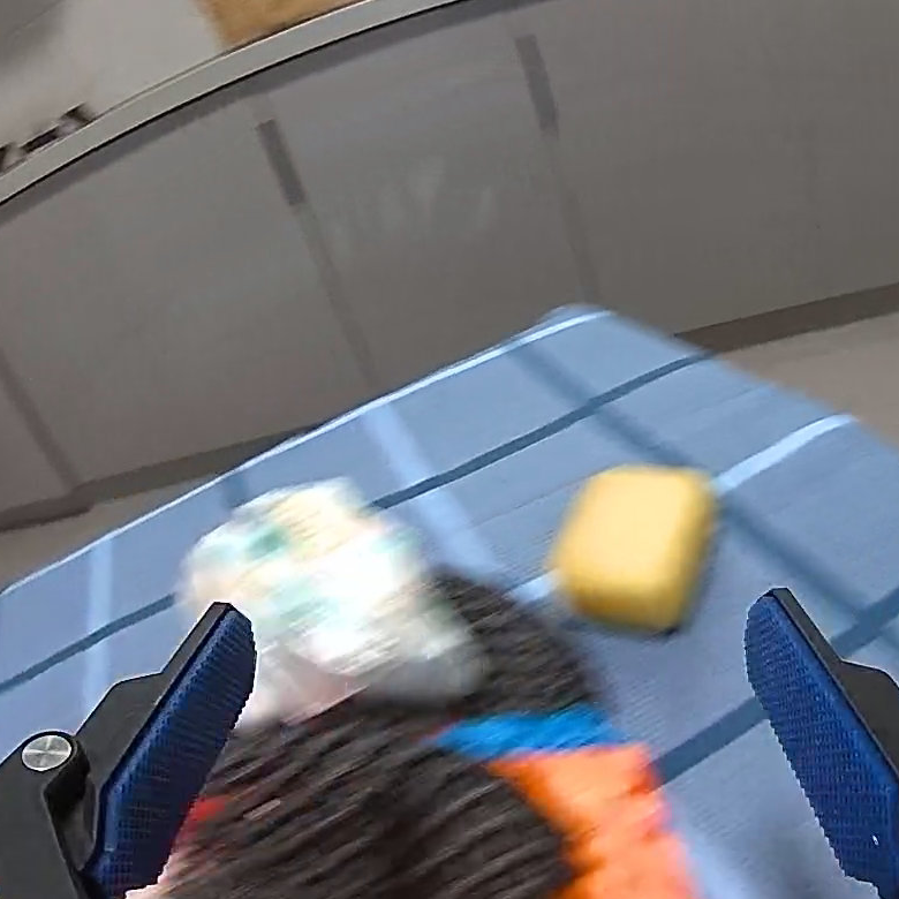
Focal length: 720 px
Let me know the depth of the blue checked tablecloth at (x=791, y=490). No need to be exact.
12 inches
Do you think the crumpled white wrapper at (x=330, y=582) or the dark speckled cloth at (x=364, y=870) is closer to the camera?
The dark speckled cloth
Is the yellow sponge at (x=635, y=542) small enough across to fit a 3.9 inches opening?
Yes
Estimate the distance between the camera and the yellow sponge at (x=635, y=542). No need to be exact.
11 inches
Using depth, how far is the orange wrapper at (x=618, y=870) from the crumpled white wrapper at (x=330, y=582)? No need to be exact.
5 inches
